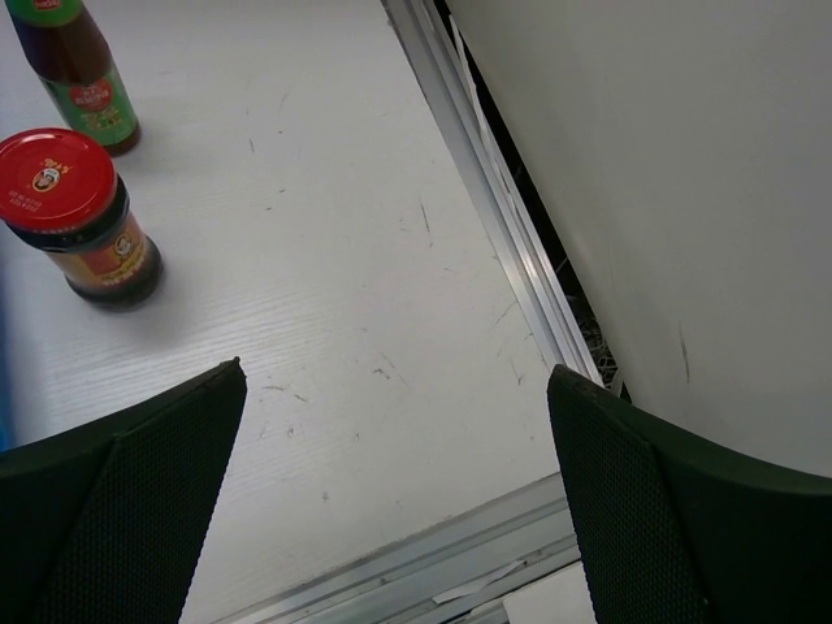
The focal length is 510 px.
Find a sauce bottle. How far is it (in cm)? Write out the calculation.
Position in the image: (65, 46)
Edges: (46, 85), (110, 53)
Apparent size = √((110 - 46)² + (85 - 53)²) = 72 px
Real size ≈ 5.0 cm
Depth = focal length × real size / apparent size = 510 × 5.0 / 72 = 35.4 cm
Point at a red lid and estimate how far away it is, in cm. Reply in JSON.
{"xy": [56, 172], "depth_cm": 28.1}
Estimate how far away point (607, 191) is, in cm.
47.1
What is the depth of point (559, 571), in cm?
39.5
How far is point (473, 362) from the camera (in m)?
0.446
